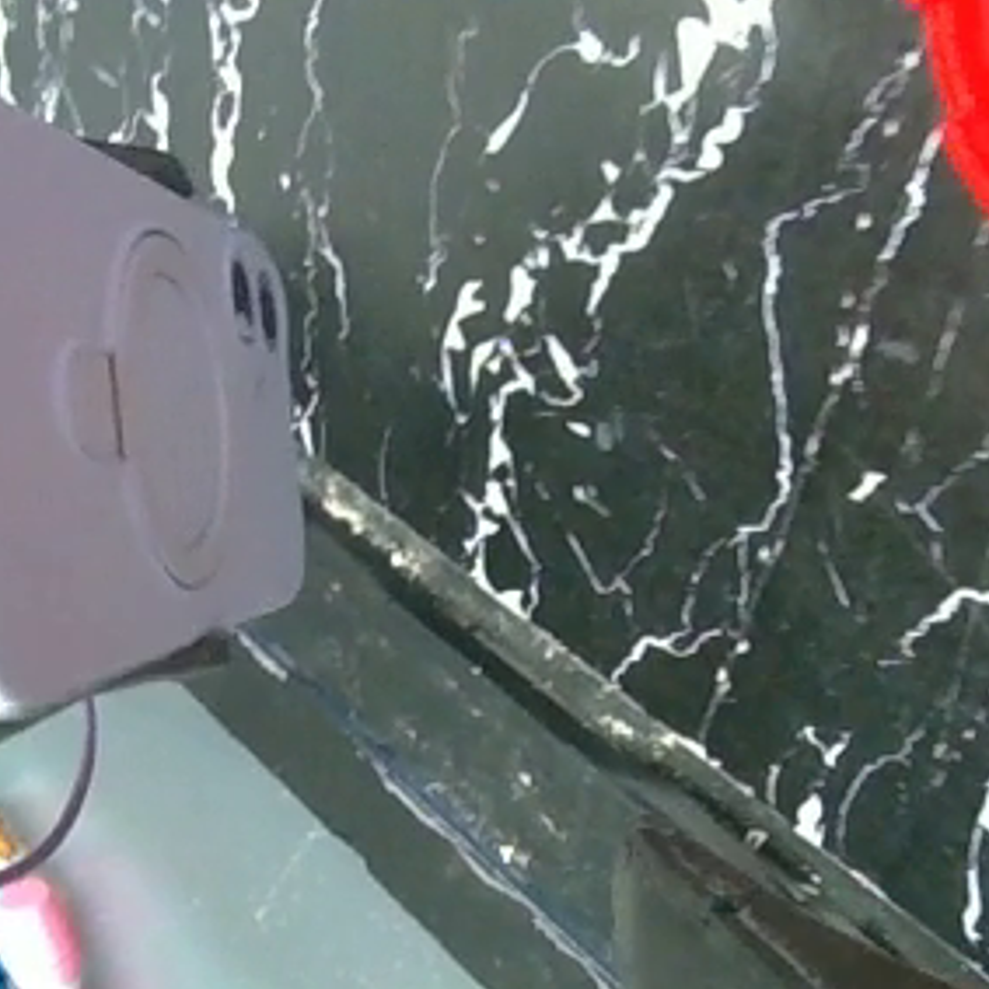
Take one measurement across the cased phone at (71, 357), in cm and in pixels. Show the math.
True size ~ 7.1 cm
Edge pixels: (41, 123), (113, 681)
Size in the image = sqrt((113 - 41)**2 + (681 - 123)**2) = 563 px
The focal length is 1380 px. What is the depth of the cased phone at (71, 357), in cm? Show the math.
Distance = focal length * true size / size in the image = 1380 * 7.1 / 563 = 17.4 cm
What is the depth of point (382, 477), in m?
0.405
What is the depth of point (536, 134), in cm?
30.9
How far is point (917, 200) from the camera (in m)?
0.244
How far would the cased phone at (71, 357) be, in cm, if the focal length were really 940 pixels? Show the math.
Distance = focal length * true size / size in the image = 940 * 7.1 / 563 = 11.9 cm
